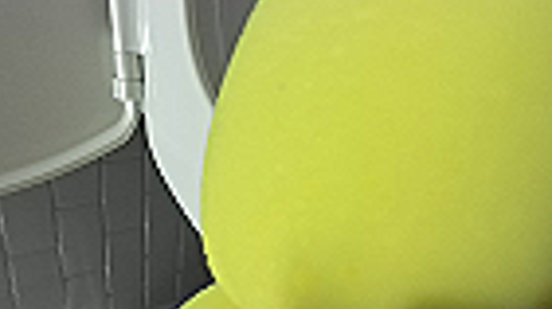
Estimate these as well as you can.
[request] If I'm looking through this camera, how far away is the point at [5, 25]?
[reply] 267 mm from the camera.
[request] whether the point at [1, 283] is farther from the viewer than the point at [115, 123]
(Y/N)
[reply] Y
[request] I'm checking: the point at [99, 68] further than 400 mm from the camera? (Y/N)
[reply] N
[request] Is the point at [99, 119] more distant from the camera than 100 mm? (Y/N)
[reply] Y
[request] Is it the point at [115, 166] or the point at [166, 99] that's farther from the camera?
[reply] The point at [115, 166] is the farther one.
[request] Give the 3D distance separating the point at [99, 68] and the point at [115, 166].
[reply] Approximately 381 mm.
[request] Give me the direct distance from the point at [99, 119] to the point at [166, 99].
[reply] ~79 mm
